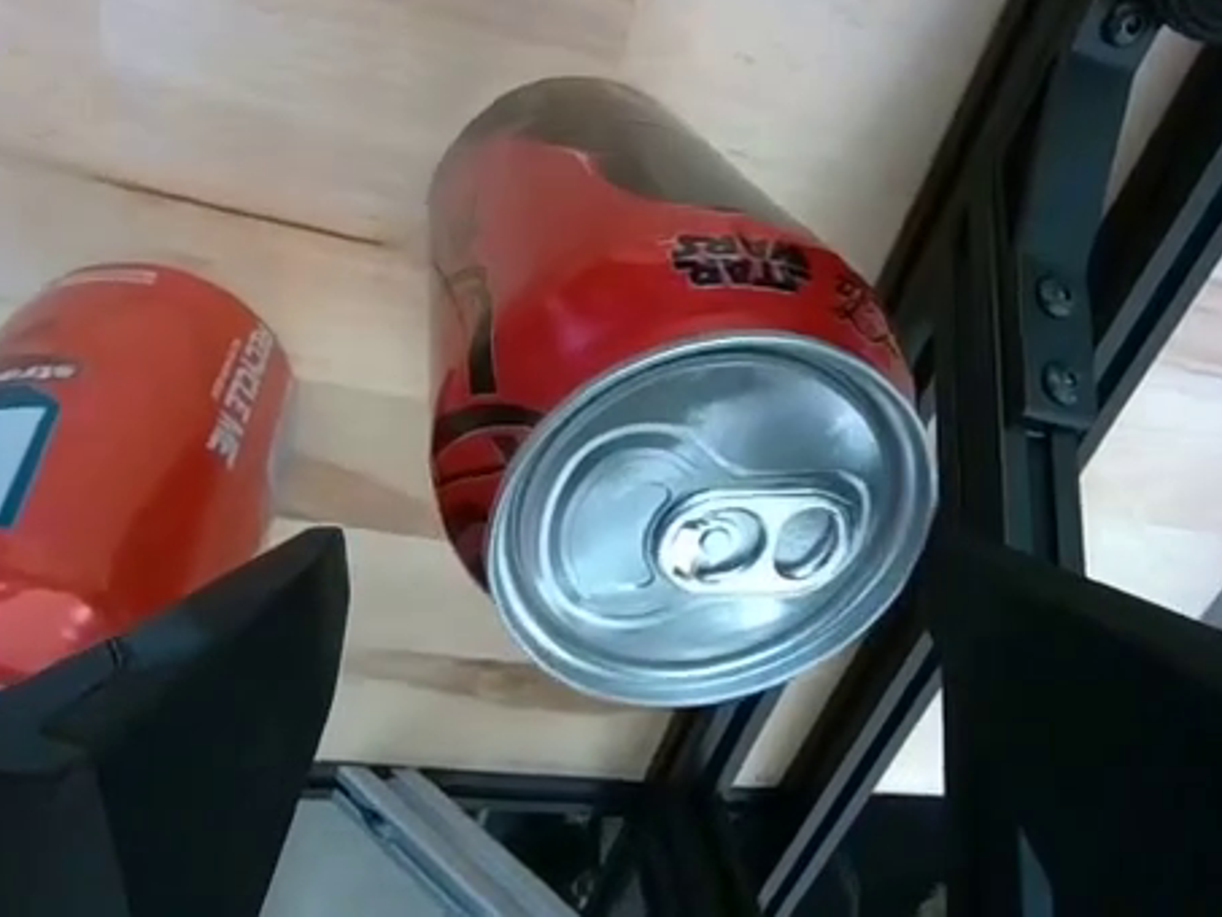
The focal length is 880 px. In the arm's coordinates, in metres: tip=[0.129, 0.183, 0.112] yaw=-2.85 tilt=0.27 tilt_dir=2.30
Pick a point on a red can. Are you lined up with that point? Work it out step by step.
Red can: at (683, 462)
Where the gripper would land: (659, 573)
Error right in the image ≈ 0.001 m
Error up in the image ≈ 0.018 m
Image right, in the arm's axes = (cos(yaw), sin(yaw)) = (cos(-2.85), sin(-2.85)) = (-0.958, -0.287)
Image up, in the arm's axes = (-sin(yaw), cos(yaw)) = (0.287, -0.958)
Move = error right × image right + error up × image up = 0.001 × (-0.958, -0.287) + 0.018 × (0.287, -0.958) = (0.004, -0.018) m
Target = tip + move = (0.129, 0.183) + (0.004, -0.018) = (0.133, 0.165) m
Length of the move = √(0.004² + (-0.018)²) = 0.018 m
Lined up (within 0.02 m)? 0.018 < 0.02, so yes
